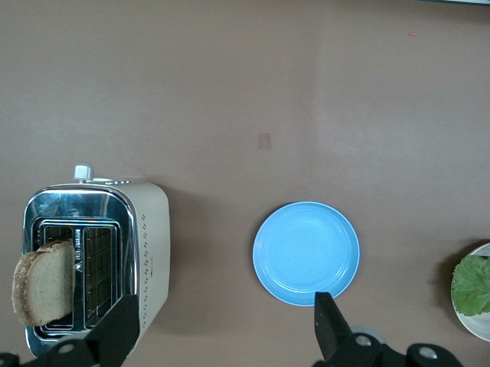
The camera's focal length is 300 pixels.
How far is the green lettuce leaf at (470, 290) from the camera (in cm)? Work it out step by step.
Real size ≈ 10.9 cm
Edge pixels: (470, 255), (470, 316)
Size in the image = 316 − 255 = 61 px
Depth = focal length × real size / size in the image = 300 × 10.9 / 61 = 53.6 cm
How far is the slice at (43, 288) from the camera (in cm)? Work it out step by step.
Real size ≈ 9.8 cm
Edge pixels: (43, 245), (43, 324)
Size in the image = 324 − 245 = 79 px
Depth = focal length × real size / size in the image = 300 × 9.8 / 79 = 37.2 cm
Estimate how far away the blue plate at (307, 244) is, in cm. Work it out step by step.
Real size ≈ 19.9 cm
Edge pixels: (253, 253), (359, 253)
Size in the image = 359 − 253 = 106 px
Depth = focal length × real size / size in the image = 300 × 19.9 / 106 = 56.3 cm
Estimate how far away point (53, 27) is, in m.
0.552
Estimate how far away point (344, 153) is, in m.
0.564
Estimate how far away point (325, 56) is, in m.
0.554
